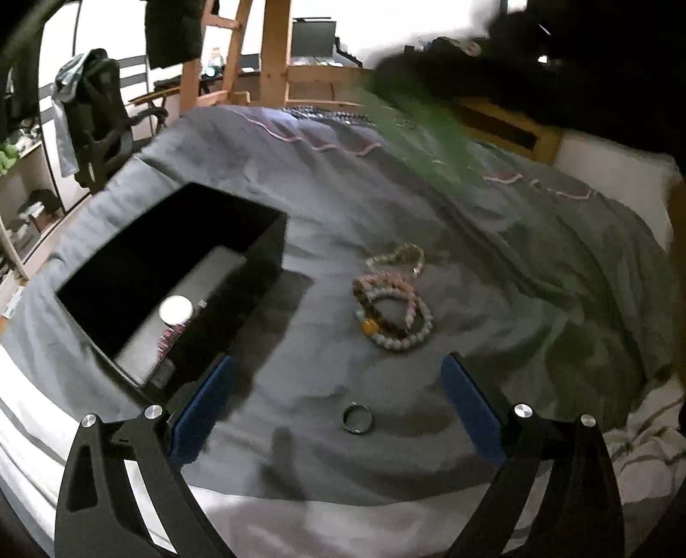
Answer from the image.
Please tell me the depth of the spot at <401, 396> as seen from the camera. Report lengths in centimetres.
Roughly 17.2 cm from the viewpoint.
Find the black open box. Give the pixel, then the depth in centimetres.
<172, 266>, 21.7 cm
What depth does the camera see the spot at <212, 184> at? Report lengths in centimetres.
28.6 cm, roughly.
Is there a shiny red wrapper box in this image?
No.
